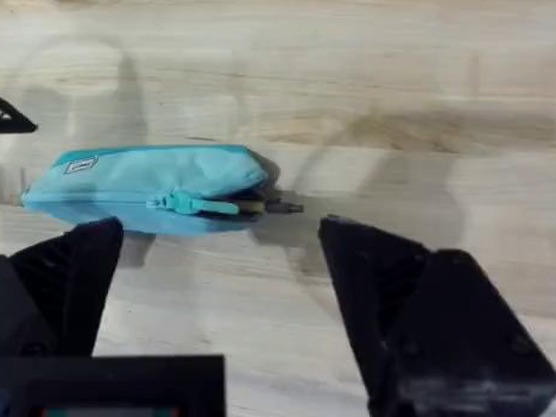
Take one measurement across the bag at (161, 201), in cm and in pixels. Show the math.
Physical size ≈ 8.5 cm
Edges: (161, 146), (161, 233)
Apparent size = 233 − 146 = 87 px
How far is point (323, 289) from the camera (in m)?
0.420
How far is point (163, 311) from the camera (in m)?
0.466
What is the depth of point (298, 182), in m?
0.421
